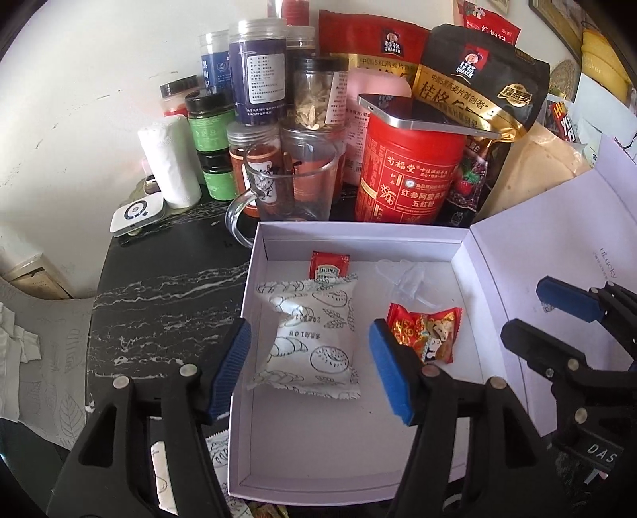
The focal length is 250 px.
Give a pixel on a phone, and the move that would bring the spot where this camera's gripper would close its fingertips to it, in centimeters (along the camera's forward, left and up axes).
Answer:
(421, 115), offset (2.9, -8.8, 15.0)

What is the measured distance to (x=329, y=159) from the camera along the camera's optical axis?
252 mm

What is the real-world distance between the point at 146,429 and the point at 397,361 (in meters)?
0.095

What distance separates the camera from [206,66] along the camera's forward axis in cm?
25.3

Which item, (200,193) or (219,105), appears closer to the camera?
(219,105)

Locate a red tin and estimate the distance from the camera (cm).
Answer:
[406,171], 20.9 cm

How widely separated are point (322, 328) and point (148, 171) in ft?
1.253

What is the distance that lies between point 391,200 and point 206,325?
9.05 inches

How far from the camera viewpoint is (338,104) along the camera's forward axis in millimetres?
229

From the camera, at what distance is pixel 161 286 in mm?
254

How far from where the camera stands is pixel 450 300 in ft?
0.808

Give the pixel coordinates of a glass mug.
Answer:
[292,187]

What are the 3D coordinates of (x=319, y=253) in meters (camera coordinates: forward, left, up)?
(0.256, -0.008, 0.005)

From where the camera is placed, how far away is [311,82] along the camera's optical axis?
0.680 feet

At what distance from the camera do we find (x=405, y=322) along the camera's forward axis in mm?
205

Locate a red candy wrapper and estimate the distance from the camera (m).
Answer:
(424,332), 0.195 m

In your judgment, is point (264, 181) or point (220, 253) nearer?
point (264, 181)

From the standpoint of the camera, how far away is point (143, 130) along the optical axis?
238 millimetres

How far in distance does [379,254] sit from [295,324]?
13.6 centimetres

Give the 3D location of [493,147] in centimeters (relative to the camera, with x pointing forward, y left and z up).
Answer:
(19.9, -20.4, 12.4)

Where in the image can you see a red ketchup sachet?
(328, 266)

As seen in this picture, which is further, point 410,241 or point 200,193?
point 200,193

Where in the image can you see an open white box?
[358,474]
